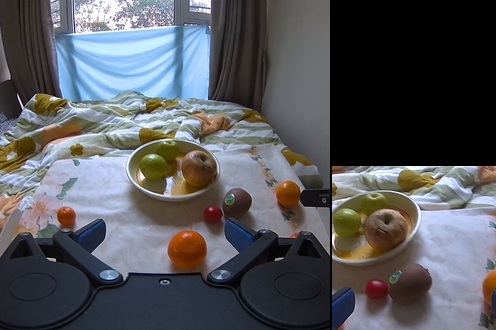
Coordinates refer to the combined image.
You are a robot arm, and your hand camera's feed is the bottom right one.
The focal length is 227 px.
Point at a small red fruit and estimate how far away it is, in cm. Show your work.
Position in the image: (376, 288)
Edges: (376, 279), (376, 299)
Span in pixels = 299 - 279 = 20 px
True span ~ 2.8 cm
Distance = focal length * true span / span in pixels = 227 * 2.8 / 20 = 31.8 cm
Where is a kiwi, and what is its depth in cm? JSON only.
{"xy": [409, 282], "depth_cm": 29.5}
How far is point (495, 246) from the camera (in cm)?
37.1
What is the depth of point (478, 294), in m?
0.31
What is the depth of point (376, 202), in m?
0.42
